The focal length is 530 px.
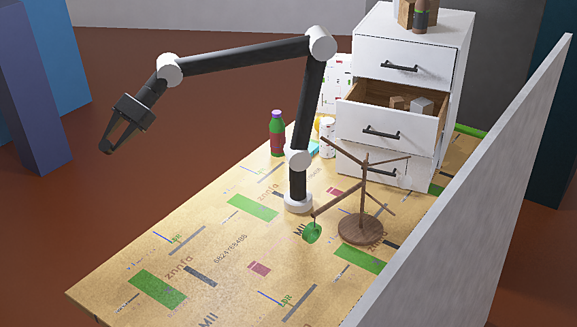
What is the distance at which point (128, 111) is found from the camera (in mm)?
1319

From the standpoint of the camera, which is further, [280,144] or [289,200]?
[280,144]

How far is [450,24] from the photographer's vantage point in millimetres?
1588

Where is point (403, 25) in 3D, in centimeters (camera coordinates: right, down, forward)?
(33.8, -40.6, 157.3)

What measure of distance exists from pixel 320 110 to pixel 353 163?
415 mm

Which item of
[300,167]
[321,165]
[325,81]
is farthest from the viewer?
[325,81]

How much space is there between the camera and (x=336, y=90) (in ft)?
6.345

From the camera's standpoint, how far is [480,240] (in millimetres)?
1417

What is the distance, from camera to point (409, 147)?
151.4cm

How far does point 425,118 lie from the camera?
1.444 m

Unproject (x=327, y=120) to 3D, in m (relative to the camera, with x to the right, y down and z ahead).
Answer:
(0.125, -0.135, 1.702)

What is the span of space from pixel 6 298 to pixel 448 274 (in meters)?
2.149

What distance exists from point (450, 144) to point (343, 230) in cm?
58.9

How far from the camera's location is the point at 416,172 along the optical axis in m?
1.565

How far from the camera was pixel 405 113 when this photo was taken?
57.48 inches

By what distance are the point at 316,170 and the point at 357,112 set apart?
278 mm

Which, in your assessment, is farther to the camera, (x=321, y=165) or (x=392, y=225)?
(x=321, y=165)

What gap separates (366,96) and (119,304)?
3.327 feet

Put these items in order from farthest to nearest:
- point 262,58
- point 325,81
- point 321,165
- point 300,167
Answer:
point 325,81 → point 321,165 → point 300,167 → point 262,58

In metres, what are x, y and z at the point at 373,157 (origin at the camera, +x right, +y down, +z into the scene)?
(0.256, -0.017, 1.598)

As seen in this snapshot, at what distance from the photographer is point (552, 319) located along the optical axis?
7.625 ft

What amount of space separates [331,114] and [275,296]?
0.880 m
